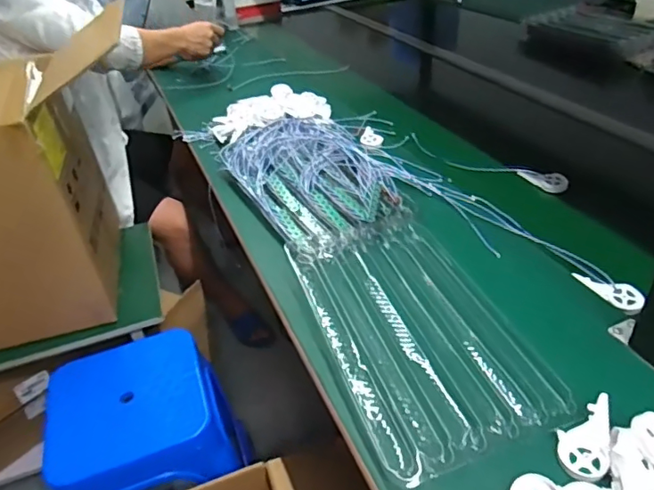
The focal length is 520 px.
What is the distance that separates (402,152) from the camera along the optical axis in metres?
1.024

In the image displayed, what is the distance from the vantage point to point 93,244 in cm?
103.8

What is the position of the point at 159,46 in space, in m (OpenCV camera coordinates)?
(-0.417, -0.492, 1.298)

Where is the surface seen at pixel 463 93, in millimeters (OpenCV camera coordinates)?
(656, -724, 2508)

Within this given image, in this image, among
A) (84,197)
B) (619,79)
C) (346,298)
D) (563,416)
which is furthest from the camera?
(619,79)

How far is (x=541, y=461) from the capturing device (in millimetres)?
497

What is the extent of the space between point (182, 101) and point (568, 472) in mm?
1398

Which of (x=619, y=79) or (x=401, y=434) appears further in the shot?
(x=619, y=79)

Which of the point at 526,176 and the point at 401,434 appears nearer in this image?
the point at 401,434

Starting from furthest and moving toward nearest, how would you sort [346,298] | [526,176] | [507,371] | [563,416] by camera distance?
[526,176]
[346,298]
[507,371]
[563,416]

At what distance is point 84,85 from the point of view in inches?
52.51

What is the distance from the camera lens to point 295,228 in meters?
0.832

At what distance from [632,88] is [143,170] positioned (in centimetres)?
129.0

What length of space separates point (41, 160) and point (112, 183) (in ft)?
1.805

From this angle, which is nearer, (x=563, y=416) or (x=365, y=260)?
(x=563, y=416)

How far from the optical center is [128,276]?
3.877ft

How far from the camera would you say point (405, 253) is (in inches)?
30.11

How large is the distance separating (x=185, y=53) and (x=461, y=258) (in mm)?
978

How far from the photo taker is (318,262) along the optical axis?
2.462ft

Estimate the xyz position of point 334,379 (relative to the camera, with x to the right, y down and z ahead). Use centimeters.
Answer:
(0.9, 15.9, 61.7)

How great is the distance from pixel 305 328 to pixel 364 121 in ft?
2.138

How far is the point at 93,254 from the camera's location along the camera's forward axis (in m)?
1.046

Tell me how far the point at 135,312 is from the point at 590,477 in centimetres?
93.5
